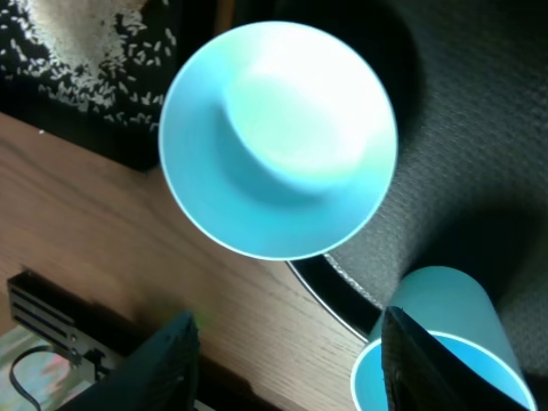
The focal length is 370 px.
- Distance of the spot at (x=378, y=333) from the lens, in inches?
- About 6.7 inches from the camera.
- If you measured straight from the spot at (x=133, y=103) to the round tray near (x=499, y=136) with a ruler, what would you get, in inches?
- 9.8 inches or so.
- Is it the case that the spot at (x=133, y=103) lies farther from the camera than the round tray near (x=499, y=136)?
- Yes.
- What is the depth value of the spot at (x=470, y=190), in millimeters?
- About 204 millimeters.
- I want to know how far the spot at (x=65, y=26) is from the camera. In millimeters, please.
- Approximately 287 millimeters.
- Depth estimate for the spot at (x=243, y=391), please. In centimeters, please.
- Looks like 34.5 centimeters.
